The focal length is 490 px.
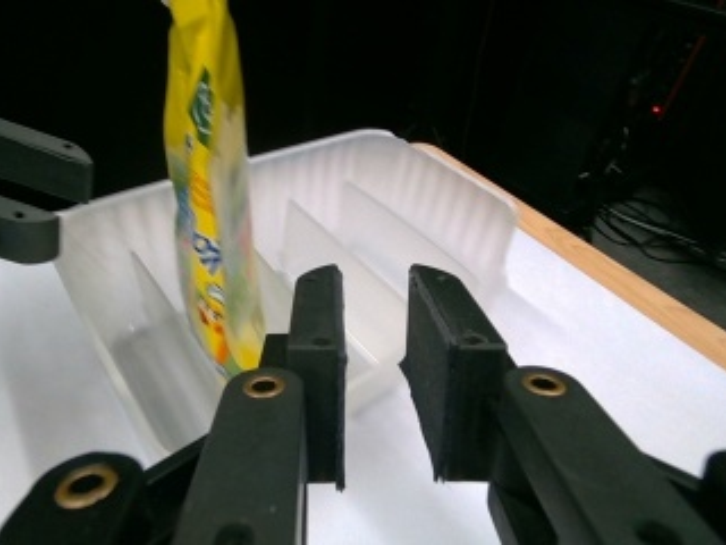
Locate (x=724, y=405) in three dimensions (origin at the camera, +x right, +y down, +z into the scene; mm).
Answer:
(228, 84, 324)

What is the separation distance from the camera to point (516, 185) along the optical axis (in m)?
1.606

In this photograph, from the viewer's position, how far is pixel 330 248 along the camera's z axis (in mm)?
308

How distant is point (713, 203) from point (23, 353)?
188.8 centimetres

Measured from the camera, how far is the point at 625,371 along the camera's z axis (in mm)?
335

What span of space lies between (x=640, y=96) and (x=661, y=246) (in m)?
0.482

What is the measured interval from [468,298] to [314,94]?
3.869 feet

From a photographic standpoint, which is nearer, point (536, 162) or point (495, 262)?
point (495, 262)

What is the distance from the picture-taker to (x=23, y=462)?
0.234m

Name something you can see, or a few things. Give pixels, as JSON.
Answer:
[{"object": "clear ribbed tray", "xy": [443, 210]}]

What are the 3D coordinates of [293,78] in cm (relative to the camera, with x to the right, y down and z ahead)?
(-15.9, -44.3, 111.5)

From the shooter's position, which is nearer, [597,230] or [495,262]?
[495,262]

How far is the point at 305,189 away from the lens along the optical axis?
0.339 meters

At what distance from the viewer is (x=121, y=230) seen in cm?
26.8

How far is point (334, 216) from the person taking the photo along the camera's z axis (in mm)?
367

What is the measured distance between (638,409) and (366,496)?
181 mm

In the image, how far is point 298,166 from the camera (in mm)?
327
